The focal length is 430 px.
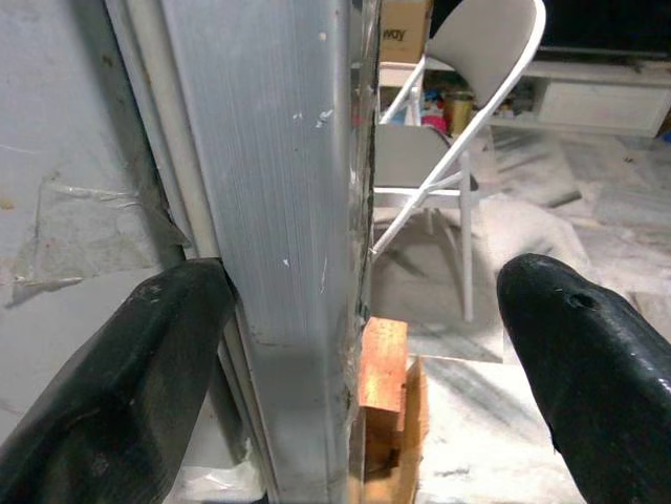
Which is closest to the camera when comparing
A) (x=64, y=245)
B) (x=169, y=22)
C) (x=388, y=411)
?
(x=169, y=22)

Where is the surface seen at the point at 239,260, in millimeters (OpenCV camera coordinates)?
(-21, 2, 94)

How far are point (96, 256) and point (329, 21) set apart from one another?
0.227 ft

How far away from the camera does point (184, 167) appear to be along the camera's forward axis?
0.272ft

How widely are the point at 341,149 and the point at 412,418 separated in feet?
2.842

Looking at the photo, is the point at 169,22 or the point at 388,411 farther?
the point at 388,411

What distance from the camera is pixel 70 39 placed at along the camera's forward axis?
70 millimetres

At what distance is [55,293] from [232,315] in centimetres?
4.2

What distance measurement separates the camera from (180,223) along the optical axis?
93 millimetres

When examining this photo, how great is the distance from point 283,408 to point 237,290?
0.181 ft

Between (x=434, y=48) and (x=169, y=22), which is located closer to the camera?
(x=169, y=22)

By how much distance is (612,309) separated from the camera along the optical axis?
0.226 feet

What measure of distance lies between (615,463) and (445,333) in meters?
0.993

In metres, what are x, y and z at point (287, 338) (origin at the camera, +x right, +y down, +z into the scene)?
(-0.013, 0.022, 0.110)

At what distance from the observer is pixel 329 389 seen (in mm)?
130

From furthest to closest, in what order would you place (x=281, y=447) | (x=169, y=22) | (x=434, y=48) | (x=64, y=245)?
(x=434, y=48) > (x=281, y=447) > (x=64, y=245) > (x=169, y=22)

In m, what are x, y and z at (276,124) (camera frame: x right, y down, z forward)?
(-0.011, -0.023, 0.075)

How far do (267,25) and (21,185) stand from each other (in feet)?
0.197

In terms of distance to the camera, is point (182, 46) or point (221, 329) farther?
point (221, 329)

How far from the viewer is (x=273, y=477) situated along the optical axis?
16.1cm

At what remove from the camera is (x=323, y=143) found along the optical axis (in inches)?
3.07

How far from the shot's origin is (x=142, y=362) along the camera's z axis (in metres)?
0.062

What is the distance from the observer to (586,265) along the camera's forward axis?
3.876ft
